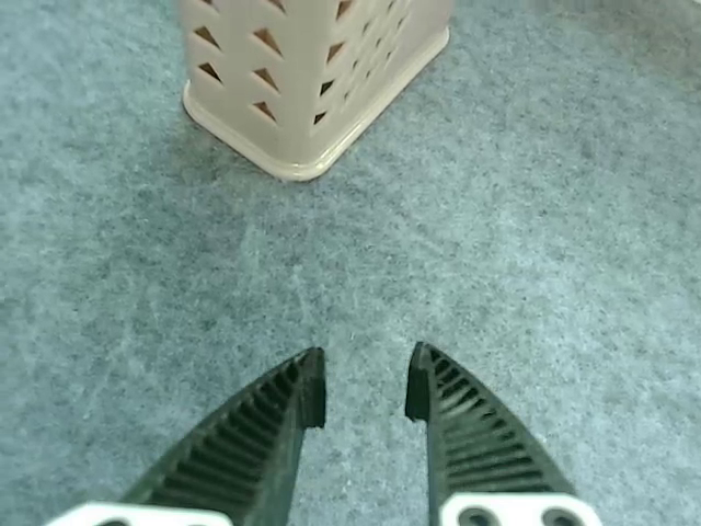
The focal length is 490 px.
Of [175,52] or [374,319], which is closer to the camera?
[374,319]

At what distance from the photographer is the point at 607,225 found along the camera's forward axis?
234 mm

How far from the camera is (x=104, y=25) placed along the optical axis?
0.223 metres

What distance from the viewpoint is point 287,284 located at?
0.187m

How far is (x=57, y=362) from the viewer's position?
0.159 metres

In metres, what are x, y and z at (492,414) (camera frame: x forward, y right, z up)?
(0.097, 0.025, -0.029)

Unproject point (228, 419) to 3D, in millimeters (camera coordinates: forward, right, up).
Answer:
(100, -27, -31)

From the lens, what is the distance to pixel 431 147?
0.232 metres

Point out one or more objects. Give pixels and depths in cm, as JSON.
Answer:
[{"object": "basket", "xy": [317, 77], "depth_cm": 16.4}]

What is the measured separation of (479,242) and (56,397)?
0.165 m

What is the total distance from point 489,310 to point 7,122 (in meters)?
0.204

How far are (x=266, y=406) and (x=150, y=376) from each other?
77mm

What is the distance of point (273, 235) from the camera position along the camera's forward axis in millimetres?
195

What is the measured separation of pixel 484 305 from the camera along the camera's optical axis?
0.200m

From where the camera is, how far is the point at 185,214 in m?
0.192

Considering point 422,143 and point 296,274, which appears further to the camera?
point 422,143

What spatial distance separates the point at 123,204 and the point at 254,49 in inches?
3.03

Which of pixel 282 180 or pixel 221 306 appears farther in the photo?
pixel 282 180
